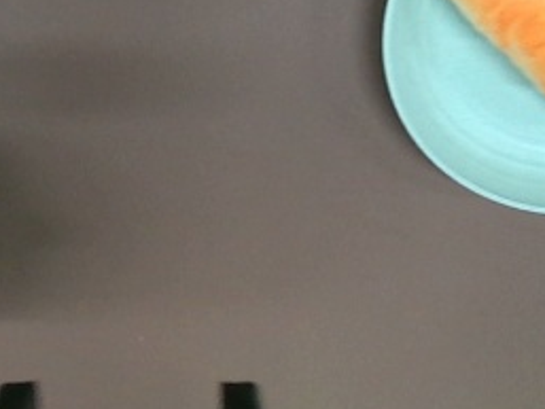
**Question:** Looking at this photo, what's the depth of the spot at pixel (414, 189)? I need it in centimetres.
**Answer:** 45.8 centimetres, roughly.

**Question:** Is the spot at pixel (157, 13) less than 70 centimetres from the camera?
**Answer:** yes

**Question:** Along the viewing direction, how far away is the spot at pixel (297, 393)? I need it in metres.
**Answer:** Its depth is about 0.540 metres.

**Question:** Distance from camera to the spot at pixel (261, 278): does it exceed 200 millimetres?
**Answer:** yes

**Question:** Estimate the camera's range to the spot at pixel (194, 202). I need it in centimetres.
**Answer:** Close to 46.7 centimetres.

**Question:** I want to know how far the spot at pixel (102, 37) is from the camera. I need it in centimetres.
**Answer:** It's about 41.5 centimetres away.

